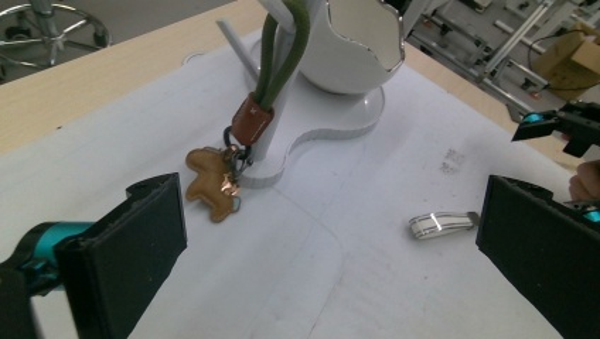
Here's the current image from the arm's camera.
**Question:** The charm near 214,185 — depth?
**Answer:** 9.1 in

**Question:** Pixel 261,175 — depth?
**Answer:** 9.9 in

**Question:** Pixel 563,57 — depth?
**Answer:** 80.7 in

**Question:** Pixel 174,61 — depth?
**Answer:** 13.5 in

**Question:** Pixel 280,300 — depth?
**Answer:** 8.4 in

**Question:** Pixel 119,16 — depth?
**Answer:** 51.2 in

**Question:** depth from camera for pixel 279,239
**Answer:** 9.4 in

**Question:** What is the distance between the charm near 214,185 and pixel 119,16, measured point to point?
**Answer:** 57.0 in

